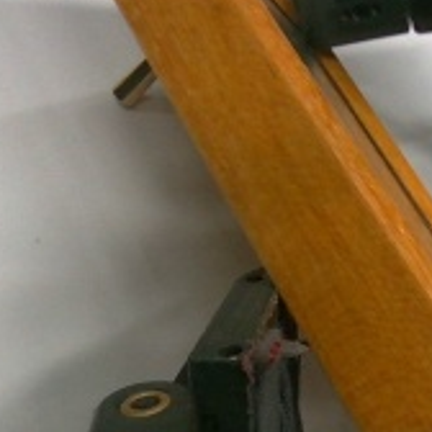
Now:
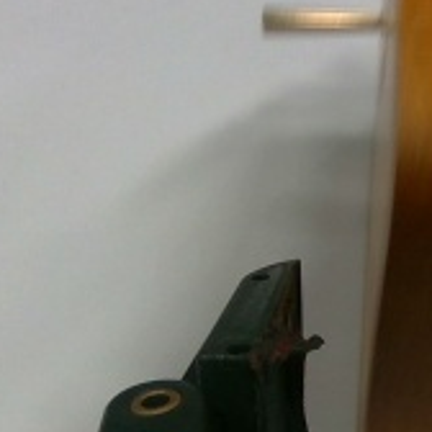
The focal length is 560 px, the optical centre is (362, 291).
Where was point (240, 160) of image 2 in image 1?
out of view
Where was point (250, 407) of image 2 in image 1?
on the gripper
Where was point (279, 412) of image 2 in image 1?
on the gripper
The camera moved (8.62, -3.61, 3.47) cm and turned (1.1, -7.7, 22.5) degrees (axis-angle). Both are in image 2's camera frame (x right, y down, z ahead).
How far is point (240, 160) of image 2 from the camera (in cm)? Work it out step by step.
Match in image 1: out of view, so can't triangulate
Depth by eye ≈ 22.4 cm
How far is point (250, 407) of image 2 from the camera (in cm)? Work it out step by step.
Match in image 1: it moves with the camera, so can't triangulate
Depth by eye ≈ 7.5 cm
